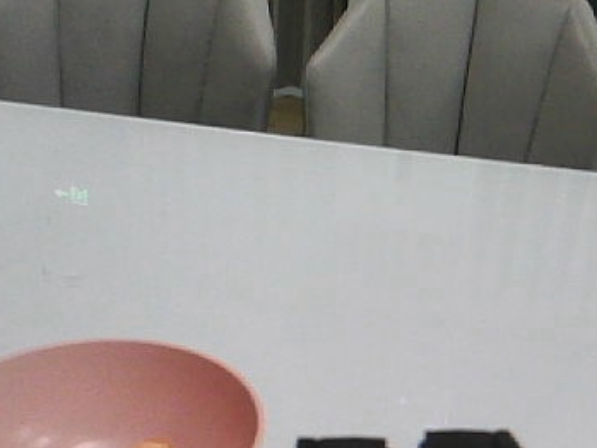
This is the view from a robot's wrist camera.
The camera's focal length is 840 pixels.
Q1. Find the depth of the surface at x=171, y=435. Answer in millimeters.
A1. About 414 mm.

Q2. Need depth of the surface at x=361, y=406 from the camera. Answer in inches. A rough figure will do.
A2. Around 19 in.

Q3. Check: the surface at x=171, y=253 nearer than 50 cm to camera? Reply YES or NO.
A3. NO

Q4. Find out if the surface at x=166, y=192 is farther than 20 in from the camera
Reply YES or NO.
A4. YES

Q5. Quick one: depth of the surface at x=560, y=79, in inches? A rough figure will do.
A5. It's 51 in away.

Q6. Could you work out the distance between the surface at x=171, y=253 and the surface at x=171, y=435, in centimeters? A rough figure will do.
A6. Roughly 25 cm in a straight line.

